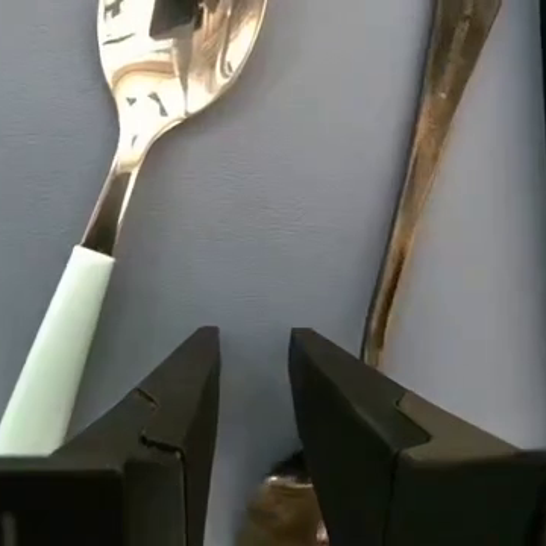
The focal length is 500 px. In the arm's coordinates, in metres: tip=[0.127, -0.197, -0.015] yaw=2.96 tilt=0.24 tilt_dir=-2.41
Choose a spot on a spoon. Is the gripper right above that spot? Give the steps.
Spoon: pixel (175, 43)
Spot straight below the gripper: (267, 357)
Error right in the picture ~ -0.020 m
Error up in the picture ~ 0.061 m
Picture right, in the arm's axes = (cos(yaw), sin(yaw)) = (cos(2.96), sin(2.96)) = (-0.984, 0.181)
Picture up, in the arm's axes = (-sin(yaw), cos(yaw)) = (-0.181, -0.984)
Move = error right * picture right + error up * picture up = -0.020 * (-0.984, 0.181) + 0.061 * (-0.181, -0.984) = (0.009, -0.064) m
New position = tip + move = (0.127, -0.197) + (0.009, -0.064) = (0.136, -0.261) m
Length of the move = sqrt(0.009**2 + (-0.064)**2) = 0.065 m
Lined up (within 0.02 m)? 0.065 >= 0.02, so no
